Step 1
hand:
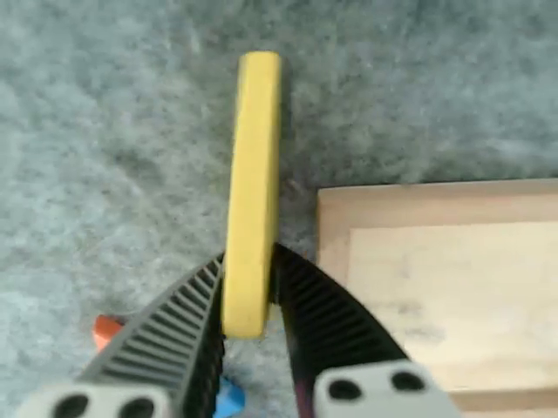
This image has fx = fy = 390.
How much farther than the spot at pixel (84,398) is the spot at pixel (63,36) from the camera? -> The gap is 2.6 centimeters.
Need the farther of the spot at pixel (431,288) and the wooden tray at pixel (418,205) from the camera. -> The spot at pixel (431,288), by depth.
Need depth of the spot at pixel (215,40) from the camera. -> Somewhere near 9.8 centimeters.
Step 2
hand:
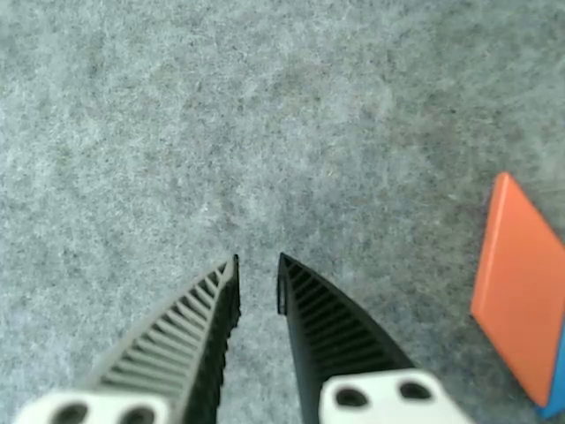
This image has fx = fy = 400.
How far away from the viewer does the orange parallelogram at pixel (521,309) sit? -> Depth: 12.9 centimeters.
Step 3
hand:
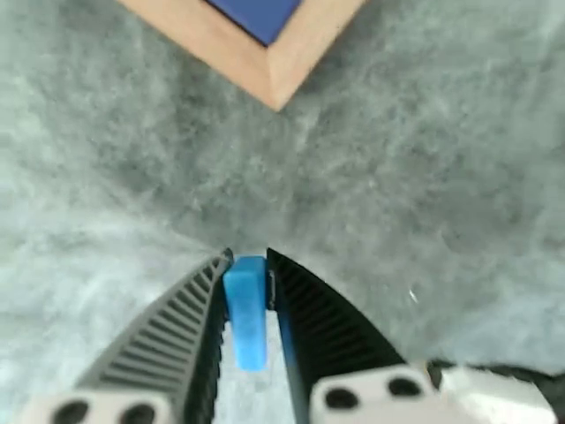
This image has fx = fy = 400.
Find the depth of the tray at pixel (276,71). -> Estimated at 9.0 centimeters.
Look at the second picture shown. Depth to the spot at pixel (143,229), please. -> Estimated at 16.8 centimeters.
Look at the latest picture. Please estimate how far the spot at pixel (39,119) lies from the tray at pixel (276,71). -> approx 6.1 centimeters
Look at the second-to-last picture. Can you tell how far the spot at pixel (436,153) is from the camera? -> Around 14.7 centimeters.
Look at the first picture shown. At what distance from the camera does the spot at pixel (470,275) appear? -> Close to 14.0 centimeters.
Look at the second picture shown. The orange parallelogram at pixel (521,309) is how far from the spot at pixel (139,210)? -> Approximately 14.6 centimeters.
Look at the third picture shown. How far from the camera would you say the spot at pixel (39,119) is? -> Looks like 10.1 centimeters.
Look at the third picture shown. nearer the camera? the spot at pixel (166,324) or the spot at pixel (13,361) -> It's the spot at pixel (166,324).
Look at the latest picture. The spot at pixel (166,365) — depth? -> Its depth is about 8.2 centimeters.
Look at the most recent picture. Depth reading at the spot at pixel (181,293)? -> Estimated at 10.3 centimeters.
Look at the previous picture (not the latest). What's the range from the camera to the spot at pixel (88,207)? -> It's 17.4 centimeters away.
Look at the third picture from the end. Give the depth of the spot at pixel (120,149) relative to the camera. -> Close to 11.3 centimeters.
